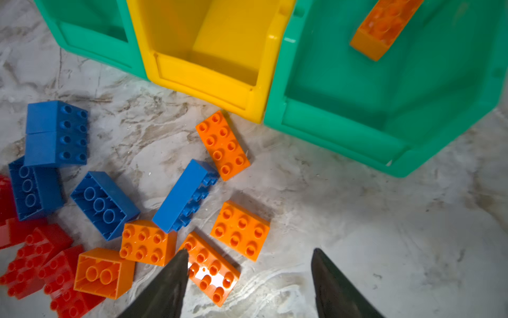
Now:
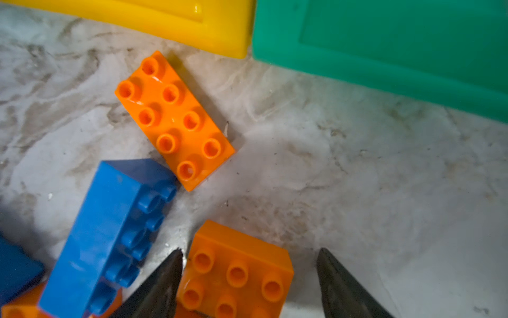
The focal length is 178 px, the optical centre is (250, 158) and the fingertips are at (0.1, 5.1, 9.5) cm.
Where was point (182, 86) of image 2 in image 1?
[228, 129]
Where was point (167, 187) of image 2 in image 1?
[214, 177]
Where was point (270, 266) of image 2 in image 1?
[259, 223]
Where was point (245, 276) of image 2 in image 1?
[246, 225]
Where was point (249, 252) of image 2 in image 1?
[250, 216]
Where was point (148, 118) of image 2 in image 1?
[211, 142]
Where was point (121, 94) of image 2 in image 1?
[199, 129]
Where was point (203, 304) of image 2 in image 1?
[223, 237]
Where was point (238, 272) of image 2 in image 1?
[243, 223]
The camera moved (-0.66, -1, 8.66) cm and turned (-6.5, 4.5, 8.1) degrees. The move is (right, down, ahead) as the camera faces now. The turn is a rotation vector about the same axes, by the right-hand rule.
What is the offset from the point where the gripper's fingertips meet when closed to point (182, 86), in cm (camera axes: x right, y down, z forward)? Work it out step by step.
In image 1: (228, 129)
Lens distortion: small
Corrected for the turn = (228, 129) rotated by (6.5, -4.5, -8.1) degrees = (207, 112)
Shift in y = 112 − 86 = 26 px
Pixels from centre = 112 − 158 = -46 px
Depth = (focal length × move down − pixels from centre × move ahead) ÷ shift = (178 × (-1) − (-46) × 8.66) ÷ 26 = (-178 − (-398.36)) ÷ 26 = 220.36 ÷ 26 = 8.5 cm
Right of the camera ≈ -3.2 cm
Down from the camera ≈ -3.2 cm
From the fingertips = (right, down, depth) − fingertips = (-3.2, -3.2, 8.5) − (0.1, 5.1, 9.5) = (-3.3, -8.3, -1.0) cm
Would closing now pinch that exact spot? no
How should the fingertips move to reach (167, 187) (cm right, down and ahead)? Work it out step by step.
In image 1: (214, 177)
Lens distortion: small
Corrected for the turn = (214, 177) rotated by (6.5, -4.5, -8.1) degrees = (201, 163)
Shift in x = 201 − 167 = 34 px
Pixels from centre = 201 − 250 = -49 px
Depth = (focal length × move right − pixels from centre × move ahead) ÷ shift = (178 × (-0.66) − (-49) × 8.66) ÷ 34 = (-117.48 − (-424.34)) ÷ 34 = 306.86 ÷ 34 = 9.0 cm
Right of the camera = (x − centre x) × depth ÷ focal length = (167 − 250) × 9.0 ÷ 178 = -4.2 cm
Down from the camera = (y − centre y) × depth ÷ focal length = (187 − 158) × 9.0 ÷ 178 = 1.5 cm
From the fingertips = (right, down, depth) − fingertips = (-4.2, 1.5, 9.0) − (0.1, 5.1, 9.5) = (-4.3, -3.6, -0.5) cm
Would closing now pinch that exact spot? no
